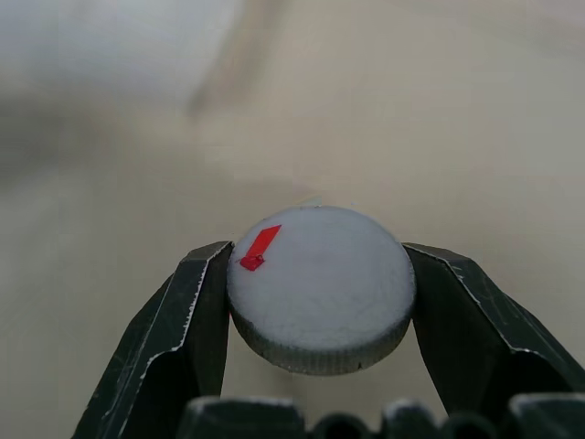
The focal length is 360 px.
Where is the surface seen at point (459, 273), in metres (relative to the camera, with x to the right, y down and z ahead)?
(0.034, 0.011, 0.071)

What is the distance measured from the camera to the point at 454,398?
0.070 meters

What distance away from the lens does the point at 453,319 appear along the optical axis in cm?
7.0

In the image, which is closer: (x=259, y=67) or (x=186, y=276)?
(x=186, y=276)

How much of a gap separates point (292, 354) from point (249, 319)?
1.2cm

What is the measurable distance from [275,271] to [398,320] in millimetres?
29

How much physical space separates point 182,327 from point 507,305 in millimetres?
58

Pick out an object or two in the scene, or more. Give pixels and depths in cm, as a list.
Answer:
- lid (320, 289): 8.1 cm

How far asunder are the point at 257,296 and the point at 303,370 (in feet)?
0.061

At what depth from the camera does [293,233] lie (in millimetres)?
93

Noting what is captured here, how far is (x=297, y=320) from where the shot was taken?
0.076 metres

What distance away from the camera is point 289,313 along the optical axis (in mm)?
78

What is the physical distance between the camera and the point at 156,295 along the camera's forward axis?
6.9 cm

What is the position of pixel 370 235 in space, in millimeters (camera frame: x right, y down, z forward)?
(21, 4, 92)

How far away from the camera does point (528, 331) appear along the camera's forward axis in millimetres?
61

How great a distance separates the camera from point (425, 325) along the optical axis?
82 millimetres

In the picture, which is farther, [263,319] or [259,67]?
[259,67]
